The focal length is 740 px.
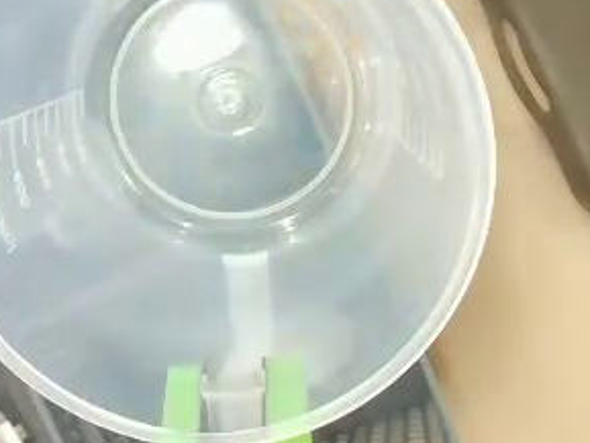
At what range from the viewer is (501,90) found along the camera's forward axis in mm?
607

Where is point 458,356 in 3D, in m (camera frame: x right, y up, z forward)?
(0.148, -0.119, 0.647)

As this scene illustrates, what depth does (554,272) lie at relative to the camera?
621mm

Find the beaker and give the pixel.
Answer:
(207, 127)

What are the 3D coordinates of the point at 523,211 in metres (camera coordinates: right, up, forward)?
(0.197, 0.008, 0.619)

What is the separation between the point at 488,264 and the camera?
0.632m

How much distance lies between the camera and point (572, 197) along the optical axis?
2.000 feet

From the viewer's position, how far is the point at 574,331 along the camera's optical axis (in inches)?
24.66

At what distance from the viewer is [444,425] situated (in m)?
0.544

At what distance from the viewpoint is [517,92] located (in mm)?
573

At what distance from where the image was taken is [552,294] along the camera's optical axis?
62.5 centimetres
